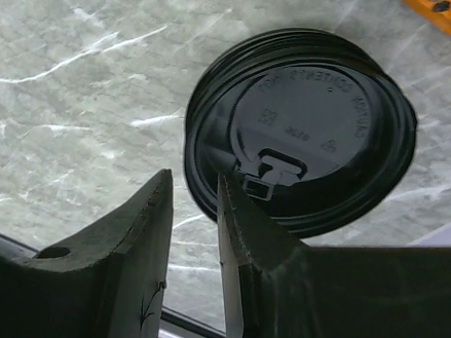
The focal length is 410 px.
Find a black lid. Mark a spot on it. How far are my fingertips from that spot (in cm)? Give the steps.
Where the fingertips would meet: at (193, 180), depth ≈ 14.9 cm
Black lid: at (295, 112), depth ≈ 16.0 cm
Forward = object depth − fingertip depth = 16.0 − 14.9 = 1.1 cm
Right of the fingertips ≈ 4.0 cm
Down from the fingertips ≈ -2.5 cm
Distance = √(forward² + right² + down²) = √(1.1² + 4.0² + (-2.5)²) = 4.8 cm
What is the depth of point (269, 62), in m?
0.143
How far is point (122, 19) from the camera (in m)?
0.173
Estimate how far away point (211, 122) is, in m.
0.155
